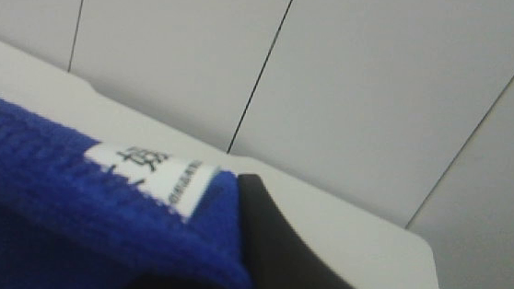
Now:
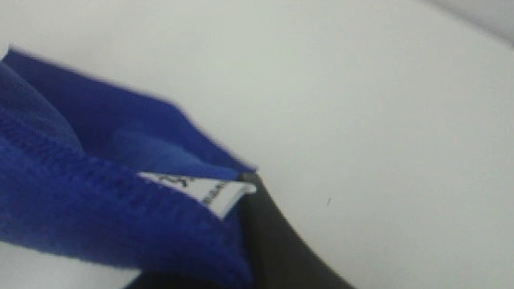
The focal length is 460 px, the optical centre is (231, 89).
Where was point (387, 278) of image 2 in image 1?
out of view
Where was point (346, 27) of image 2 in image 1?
hidden
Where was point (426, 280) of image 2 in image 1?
out of view
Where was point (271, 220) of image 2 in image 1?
on the gripper
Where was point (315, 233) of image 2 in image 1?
out of view
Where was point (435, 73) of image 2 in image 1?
[337, 263]
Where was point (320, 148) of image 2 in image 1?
out of view
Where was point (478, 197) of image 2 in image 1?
out of view
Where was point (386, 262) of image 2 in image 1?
out of view
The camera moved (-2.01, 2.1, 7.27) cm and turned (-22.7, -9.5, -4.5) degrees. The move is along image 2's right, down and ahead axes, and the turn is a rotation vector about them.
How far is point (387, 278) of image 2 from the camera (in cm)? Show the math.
Same point in image 1: out of view, so can't triangulate
Estimated depth ≈ 52.9 cm
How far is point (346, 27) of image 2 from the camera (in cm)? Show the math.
Same point in image 1: hidden, so can't triangulate
Estimated depth ≈ 76.2 cm
